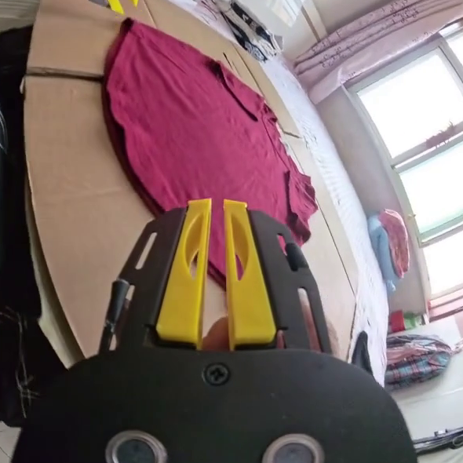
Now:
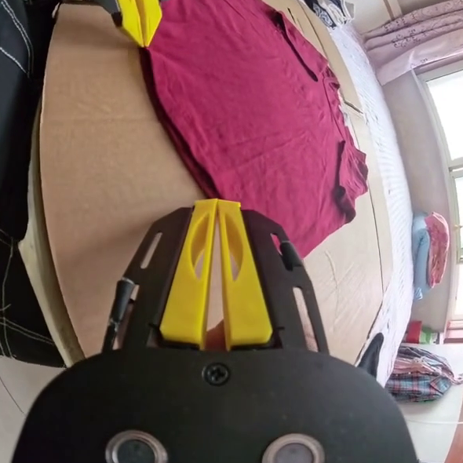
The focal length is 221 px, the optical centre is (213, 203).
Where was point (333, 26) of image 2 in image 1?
[264, 59]
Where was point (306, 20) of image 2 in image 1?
[240, 61]
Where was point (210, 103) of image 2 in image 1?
[174, 166]
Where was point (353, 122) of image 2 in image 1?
[294, 149]
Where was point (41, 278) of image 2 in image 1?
[63, 349]
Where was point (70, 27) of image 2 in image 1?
[39, 103]
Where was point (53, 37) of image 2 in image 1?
[25, 114]
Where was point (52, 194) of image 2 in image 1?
[57, 272]
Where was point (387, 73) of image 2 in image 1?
[319, 92]
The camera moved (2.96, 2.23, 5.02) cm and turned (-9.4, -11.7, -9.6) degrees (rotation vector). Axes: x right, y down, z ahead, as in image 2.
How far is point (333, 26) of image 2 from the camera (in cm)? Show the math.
Same point in image 1: (264, 59)
Lens distortion: too large to triangulate
Depth: about 120.6 cm
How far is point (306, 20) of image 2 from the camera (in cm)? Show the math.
Same point in image 1: (240, 61)
Lens distortion: too large to triangulate
Depth: about 82.6 cm
